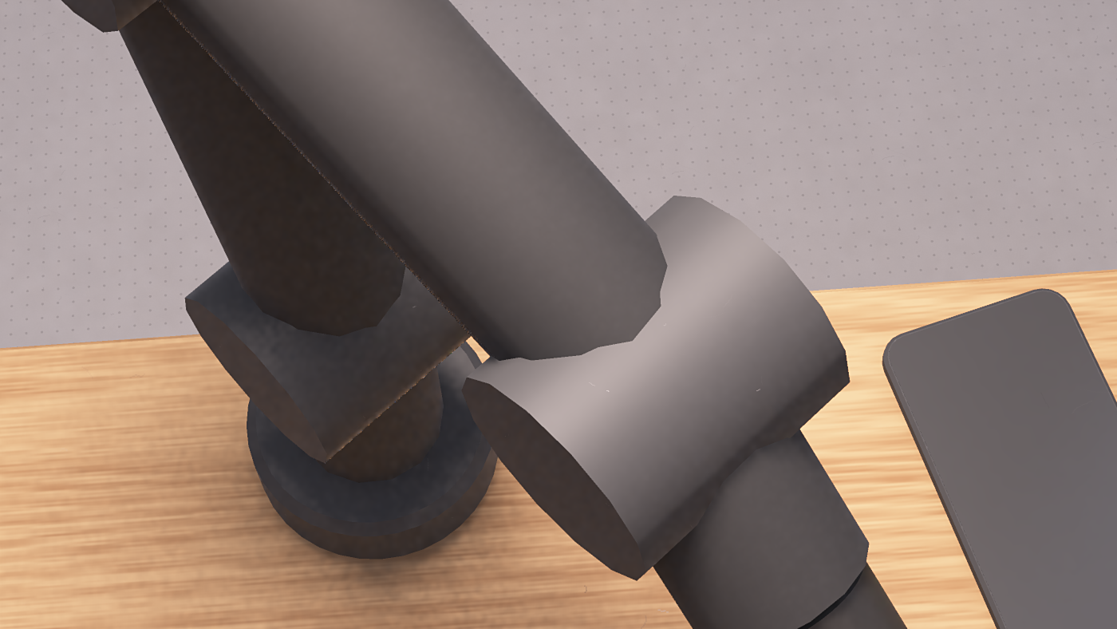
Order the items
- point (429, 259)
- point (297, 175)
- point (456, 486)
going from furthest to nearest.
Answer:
point (456, 486) > point (297, 175) > point (429, 259)

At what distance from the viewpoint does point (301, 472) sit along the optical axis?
2.805 feet

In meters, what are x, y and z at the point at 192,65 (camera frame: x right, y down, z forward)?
(-0.097, -0.066, 0.614)

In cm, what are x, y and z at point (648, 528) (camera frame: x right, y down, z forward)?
(2.3, 5.5, 59.3)

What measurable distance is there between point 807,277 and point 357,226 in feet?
3.54

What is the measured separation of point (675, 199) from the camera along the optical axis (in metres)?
0.63

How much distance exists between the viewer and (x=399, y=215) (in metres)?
0.58

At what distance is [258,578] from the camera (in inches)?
34.46

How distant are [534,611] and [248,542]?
0.11 metres

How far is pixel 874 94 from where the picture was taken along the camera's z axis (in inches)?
71.43

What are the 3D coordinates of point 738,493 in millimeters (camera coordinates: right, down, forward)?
(47, 47, 608)

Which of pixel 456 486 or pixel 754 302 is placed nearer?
pixel 754 302

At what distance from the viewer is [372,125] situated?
0.57 meters

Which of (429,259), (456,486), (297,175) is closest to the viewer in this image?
(429,259)

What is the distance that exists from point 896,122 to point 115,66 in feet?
2.02

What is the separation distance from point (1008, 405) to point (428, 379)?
9.16 inches

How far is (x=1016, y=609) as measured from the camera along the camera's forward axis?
0.86 m

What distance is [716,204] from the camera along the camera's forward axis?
1.78 metres

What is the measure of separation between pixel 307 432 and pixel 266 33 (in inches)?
8.51

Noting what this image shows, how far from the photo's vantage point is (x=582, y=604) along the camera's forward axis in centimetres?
86.9

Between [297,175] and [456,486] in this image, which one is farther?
[456,486]

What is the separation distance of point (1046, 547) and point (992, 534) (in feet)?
0.07

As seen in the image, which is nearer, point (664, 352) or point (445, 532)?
point (664, 352)
